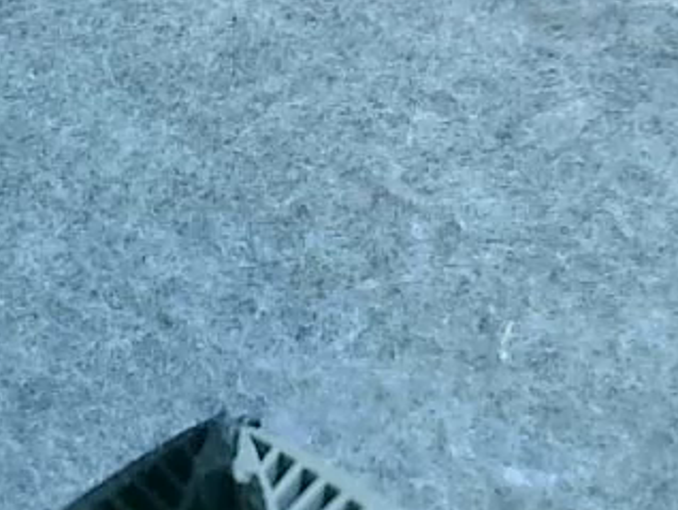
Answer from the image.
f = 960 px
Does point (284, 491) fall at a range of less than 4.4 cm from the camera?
no
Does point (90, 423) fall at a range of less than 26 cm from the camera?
yes
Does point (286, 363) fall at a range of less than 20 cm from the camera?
yes
